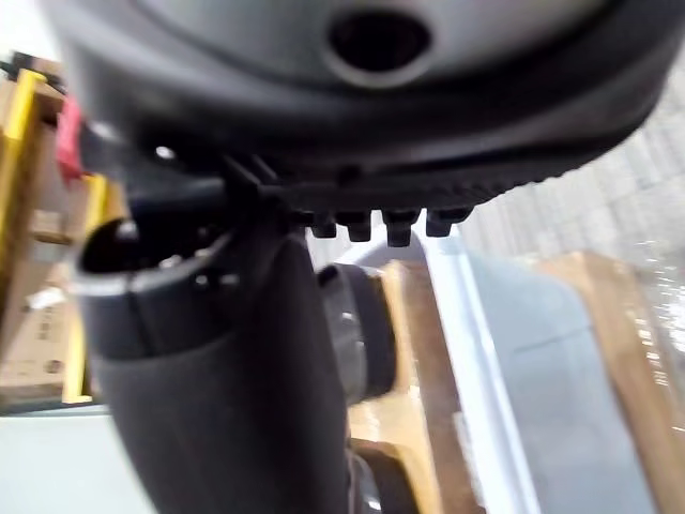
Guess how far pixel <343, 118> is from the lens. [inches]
1.9 inches.
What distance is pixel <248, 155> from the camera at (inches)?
2.1 inches.
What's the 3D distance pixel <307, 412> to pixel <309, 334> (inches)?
0.6 inches.
